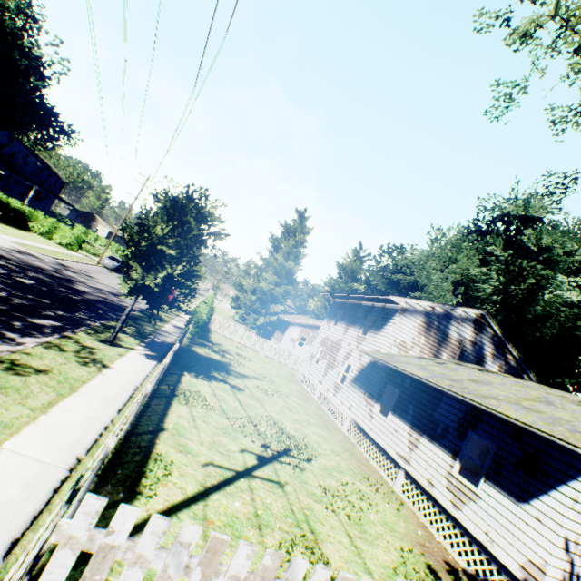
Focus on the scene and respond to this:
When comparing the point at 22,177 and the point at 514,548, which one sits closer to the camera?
the point at 514,548

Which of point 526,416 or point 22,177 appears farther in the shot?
point 22,177

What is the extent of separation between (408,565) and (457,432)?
4.72 m

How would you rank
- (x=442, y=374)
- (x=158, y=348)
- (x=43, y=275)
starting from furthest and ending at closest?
(x=43, y=275) → (x=158, y=348) → (x=442, y=374)

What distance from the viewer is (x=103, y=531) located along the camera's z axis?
255 cm

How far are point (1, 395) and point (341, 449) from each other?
12291mm

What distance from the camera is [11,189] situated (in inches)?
1825

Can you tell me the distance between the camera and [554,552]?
696 centimetres

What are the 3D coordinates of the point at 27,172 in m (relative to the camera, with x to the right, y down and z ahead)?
(-43.34, -19.54, 47.91)

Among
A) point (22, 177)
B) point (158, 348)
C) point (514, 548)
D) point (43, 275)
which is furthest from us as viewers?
point (22, 177)

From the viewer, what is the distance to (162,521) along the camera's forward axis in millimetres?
2592

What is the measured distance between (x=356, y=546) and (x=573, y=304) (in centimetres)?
2520

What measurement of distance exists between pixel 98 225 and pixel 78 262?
196 ft

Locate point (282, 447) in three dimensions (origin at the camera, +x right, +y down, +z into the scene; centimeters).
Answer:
(-28, 563, 1045)

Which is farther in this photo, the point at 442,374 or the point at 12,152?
the point at 12,152

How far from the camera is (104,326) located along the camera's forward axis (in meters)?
13.3

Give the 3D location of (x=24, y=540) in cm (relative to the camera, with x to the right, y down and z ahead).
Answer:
(-332, 313, 364)

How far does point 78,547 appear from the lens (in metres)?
2.43

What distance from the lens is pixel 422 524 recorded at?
10.0 m

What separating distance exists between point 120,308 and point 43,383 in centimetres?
1289

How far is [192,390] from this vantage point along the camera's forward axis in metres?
11.2

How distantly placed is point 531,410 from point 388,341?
8440 mm

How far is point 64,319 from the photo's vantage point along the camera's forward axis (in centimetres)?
1195
